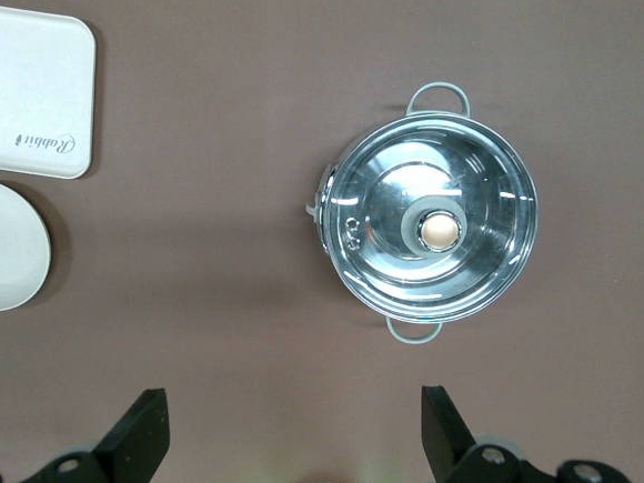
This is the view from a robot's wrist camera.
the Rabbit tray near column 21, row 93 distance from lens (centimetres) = 60.3
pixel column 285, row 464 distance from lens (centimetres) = 70.1
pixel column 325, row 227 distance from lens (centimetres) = 50.7
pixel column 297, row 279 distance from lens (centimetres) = 64.2
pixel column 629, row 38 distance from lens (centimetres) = 56.2
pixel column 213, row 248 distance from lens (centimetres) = 63.7
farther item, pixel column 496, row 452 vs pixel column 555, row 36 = pixel column 555, row 36
